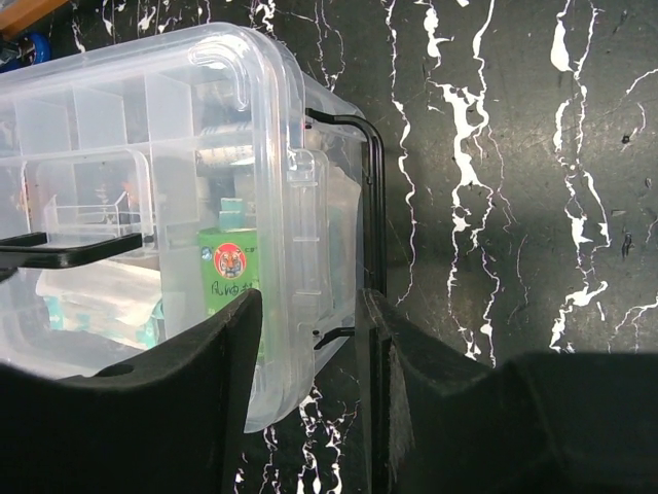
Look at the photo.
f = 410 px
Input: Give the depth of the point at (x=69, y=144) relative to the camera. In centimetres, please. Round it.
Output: ~20 centimetres
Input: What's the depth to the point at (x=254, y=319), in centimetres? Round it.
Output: ~14 centimetres
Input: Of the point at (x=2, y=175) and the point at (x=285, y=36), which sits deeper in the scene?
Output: The point at (x=285, y=36)
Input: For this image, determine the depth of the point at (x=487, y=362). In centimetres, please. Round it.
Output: ~26 centimetres
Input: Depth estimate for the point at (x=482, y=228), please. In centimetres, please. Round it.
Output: ~25 centimetres
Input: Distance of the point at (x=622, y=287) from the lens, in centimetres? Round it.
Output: ~22 centimetres
